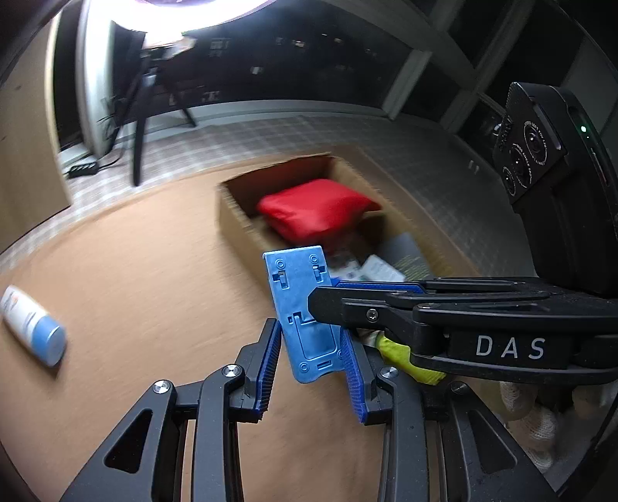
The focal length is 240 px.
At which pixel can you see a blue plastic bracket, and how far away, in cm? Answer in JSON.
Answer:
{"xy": [299, 304], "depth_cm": 12.7}

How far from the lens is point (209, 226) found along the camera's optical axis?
0.823 ft

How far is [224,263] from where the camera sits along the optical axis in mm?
234

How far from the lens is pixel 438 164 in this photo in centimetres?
64.1

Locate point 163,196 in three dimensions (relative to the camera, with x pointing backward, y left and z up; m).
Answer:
(-0.252, 0.187, 0.083)

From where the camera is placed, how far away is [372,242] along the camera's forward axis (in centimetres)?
30.6

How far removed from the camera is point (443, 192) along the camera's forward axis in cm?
52.4

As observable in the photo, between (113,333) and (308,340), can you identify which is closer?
(308,340)

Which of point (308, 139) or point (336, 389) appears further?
point (308, 139)

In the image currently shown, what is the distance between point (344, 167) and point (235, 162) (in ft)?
0.538

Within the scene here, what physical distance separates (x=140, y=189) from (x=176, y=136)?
0.504 feet

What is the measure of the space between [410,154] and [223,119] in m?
0.502

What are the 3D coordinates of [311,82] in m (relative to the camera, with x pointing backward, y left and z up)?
(-0.490, -0.003, 0.469)

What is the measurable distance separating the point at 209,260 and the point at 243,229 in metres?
0.066

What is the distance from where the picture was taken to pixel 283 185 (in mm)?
273

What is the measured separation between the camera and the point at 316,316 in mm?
117

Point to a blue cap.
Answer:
[49,342]

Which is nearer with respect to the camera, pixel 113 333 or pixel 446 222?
pixel 113 333

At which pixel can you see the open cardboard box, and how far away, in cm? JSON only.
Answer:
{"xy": [231, 220], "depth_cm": 20.6}

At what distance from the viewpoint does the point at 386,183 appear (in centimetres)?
42.2
